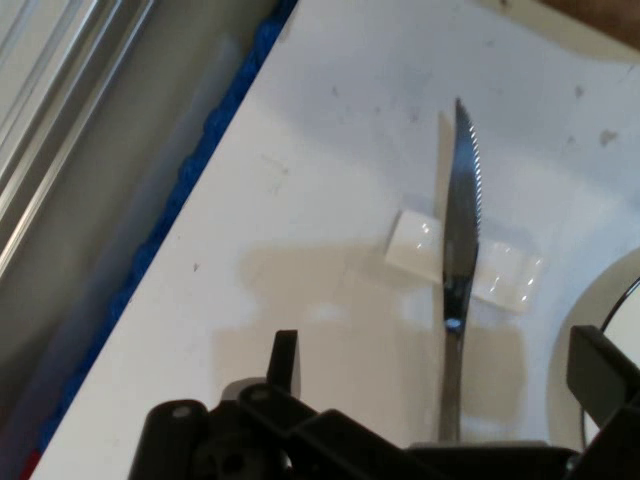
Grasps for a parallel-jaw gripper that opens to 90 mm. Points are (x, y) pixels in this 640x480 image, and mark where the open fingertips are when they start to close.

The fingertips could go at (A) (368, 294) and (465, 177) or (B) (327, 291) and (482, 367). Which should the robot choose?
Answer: A

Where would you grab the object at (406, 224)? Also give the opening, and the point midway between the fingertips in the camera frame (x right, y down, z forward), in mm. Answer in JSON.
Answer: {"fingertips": [[386, 224], [546, 300]], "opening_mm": 90, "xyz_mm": [75, 11, 318]}

